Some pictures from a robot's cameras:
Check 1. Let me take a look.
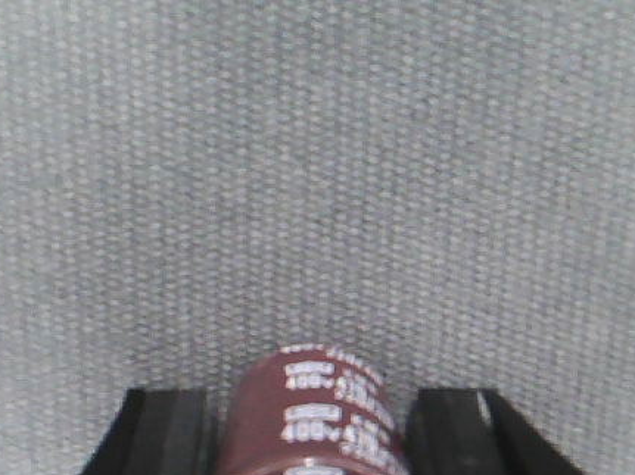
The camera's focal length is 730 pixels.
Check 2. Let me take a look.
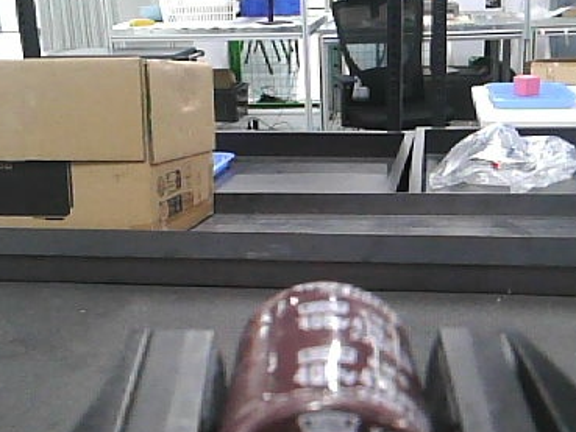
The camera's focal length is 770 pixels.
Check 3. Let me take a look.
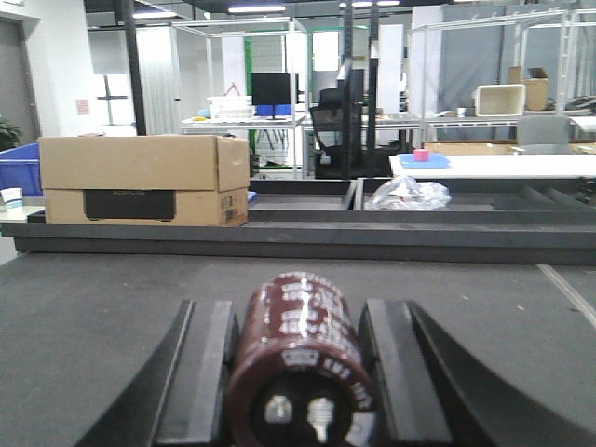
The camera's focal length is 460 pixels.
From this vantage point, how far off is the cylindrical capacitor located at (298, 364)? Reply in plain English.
It's about 8.8 cm away.
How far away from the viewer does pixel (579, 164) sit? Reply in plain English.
It's 191.2 cm away.
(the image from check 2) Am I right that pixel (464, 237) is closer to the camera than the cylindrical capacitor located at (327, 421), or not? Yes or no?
No.
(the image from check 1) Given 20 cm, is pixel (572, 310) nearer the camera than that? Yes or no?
Yes.
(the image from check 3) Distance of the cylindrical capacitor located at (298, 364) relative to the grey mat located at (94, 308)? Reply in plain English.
I'd say 86.9 cm.
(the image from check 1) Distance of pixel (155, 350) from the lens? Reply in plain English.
Maybe 12.8 cm.
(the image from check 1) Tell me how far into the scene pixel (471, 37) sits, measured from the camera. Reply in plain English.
11.9 cm.
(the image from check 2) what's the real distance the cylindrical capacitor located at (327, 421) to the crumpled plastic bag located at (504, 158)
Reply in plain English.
Looks like 141.1 cm.
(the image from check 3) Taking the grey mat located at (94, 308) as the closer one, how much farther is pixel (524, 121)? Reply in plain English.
My estimate is 184.1 cm.
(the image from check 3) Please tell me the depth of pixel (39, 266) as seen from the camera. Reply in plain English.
The camera is 106.0 cm from pixel (39, 266).
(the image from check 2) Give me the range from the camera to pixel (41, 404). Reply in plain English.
Roughly 74.6 cm.
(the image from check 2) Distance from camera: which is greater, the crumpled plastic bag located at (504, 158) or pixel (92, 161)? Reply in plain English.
The crumpled plastic bag located at (504, 158) is the more distant one.
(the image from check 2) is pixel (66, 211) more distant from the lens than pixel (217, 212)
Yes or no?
No.
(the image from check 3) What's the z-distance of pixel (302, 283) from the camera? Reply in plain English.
Estimated at 11.4 cm.
